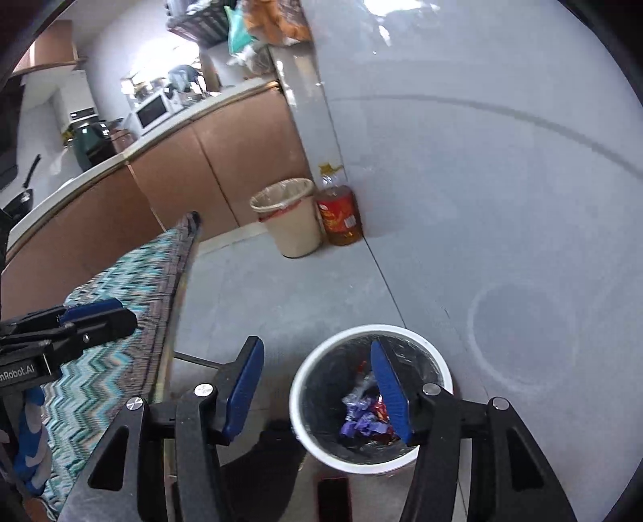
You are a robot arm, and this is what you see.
Question: Does pixel column 328, row 201 lie beyond 40 centimetres of the camera? (yes/no)
Answer: Yes

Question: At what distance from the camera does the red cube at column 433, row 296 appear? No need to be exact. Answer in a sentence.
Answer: I don't see any red cube in this image.

Question: Distance of pixel column 153, row 242 from the lens? No need to be exact. Tell me briefly.
Answer: 47 centimetres from the camera.

